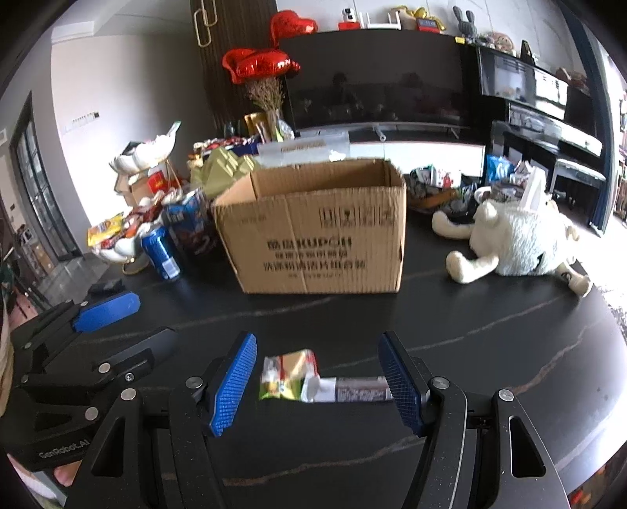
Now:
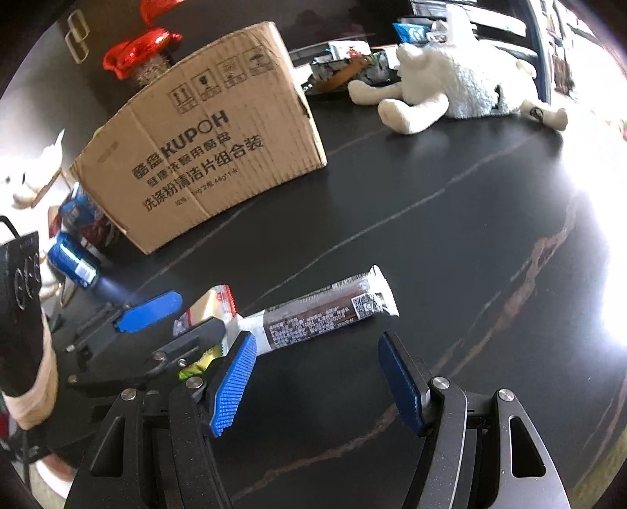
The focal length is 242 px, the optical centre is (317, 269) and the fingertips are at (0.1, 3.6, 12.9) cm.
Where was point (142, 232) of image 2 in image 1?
[251, 279]
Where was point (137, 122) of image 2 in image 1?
[288, 215]
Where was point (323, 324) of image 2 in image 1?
[367, 397]
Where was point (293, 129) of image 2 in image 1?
[388, 265]
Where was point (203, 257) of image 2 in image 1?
[294, 321]
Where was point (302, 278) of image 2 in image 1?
[361, 365]
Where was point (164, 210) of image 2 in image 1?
[277, 275]
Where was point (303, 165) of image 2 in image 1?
[383, 288]
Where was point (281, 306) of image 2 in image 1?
[347, 379]
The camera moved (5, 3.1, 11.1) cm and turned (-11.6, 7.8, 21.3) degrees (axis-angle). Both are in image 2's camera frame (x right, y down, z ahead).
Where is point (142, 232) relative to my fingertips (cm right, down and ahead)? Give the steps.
Same point in image 1: (251, 279)
Lens distortion: too large to triangulate
Depth by eye ≈ 21.1 cm
Right of the camera ≈ -19.0 cm
Down from the camera ≈ -4.0 cm
From the fingertips = (right, down, depth) − fingertips = (-19.0, -4.0, 21.1) − (0.1, 3.6, 12.9) = (-19.1, -7.6, 8.2) cm
Between the fingers? no
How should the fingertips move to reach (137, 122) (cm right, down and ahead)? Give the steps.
Same point in image 1: (288, 215)
Lens distortion: too large to triangulate
Depth by eye ≈ 12.7 cm
Right of the camera ≈ -14.6 cm
Down from the camera ≈ -12.0 cm
From the fingertips = (right, down, depth) − fingertips = (-14.6, -12.0, 12.7) − (0.1, 3.6, 12.9) = (-14.7, -15.6, -0.2) cm
Between the fingers? no
